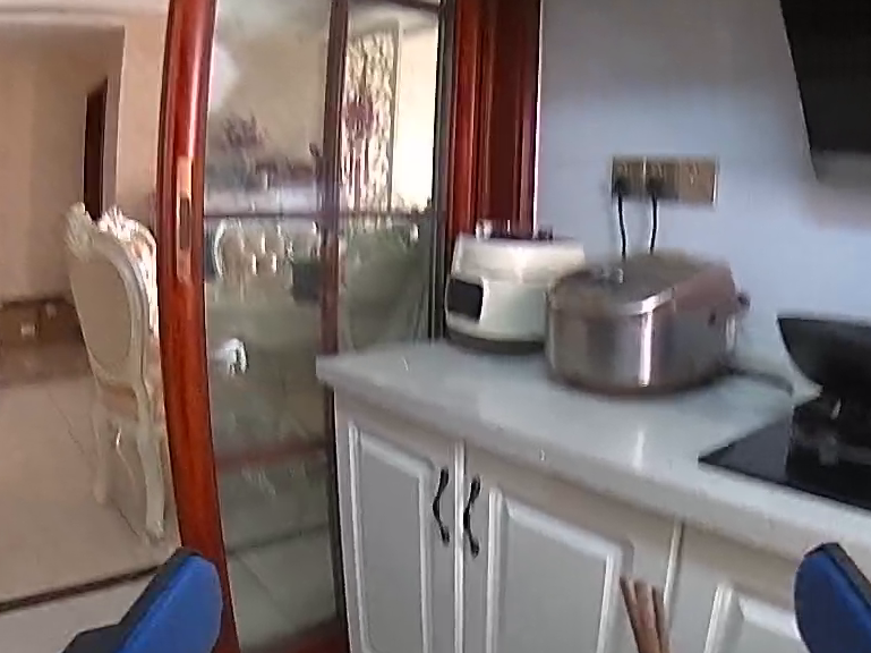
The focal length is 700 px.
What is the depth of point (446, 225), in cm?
162.6
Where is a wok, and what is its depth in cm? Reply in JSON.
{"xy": [847, 356], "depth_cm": 77.9}
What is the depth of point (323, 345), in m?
1.50
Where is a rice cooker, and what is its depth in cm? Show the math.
Position in the image: (501, 274)
Opposite edges: (502, 352), (523, 234)
Apparent span = √((523 − 502)² + (352 − 234)²) = 120 px
Physical span ≈ 22.9 cm
Depth = focal length × physical span ÷ apparent span = 700 × 22.9 ÷ 120 = 133.6 cm
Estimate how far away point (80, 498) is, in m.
2.36
